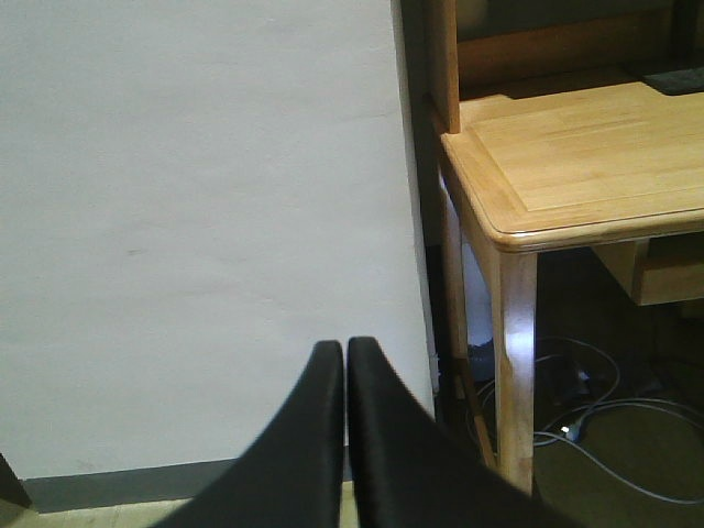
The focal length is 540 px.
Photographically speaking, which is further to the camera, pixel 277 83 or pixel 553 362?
pixel 553 362

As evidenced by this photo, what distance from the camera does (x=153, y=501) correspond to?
3.910 ft

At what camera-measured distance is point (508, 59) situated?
3.115 ft

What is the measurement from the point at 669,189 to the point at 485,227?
0.19m

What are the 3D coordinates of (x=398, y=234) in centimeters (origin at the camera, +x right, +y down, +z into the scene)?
(9.5, -1.0, 86.7)

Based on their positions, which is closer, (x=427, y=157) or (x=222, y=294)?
(x=222, y=294)

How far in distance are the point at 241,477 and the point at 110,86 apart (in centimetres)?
77.8

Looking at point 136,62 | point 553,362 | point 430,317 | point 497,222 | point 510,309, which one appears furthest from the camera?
point 553,362

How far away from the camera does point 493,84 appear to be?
0.96 meters

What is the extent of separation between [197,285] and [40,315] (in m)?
0.29

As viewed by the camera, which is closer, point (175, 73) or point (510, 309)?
point (510, 309)

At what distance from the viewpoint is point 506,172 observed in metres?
0.65

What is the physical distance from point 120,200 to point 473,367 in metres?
0.89

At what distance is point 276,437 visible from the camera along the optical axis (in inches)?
3.13

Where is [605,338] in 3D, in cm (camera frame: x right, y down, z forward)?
(68.5, 25.0, 141.5)

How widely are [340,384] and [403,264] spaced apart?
808 millimetres

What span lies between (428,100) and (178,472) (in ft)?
2.95

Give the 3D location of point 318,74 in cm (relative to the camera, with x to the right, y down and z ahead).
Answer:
(-2.7, -22.5, 73.8)

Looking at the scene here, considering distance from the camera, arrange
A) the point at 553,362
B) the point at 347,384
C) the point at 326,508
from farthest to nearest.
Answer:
the point at 553,362, the point at 347,384, the point at 326,508

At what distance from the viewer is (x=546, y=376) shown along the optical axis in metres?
1.33

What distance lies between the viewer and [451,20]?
71.0 cm

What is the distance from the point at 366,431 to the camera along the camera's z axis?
83mm

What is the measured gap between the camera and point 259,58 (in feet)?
2.39
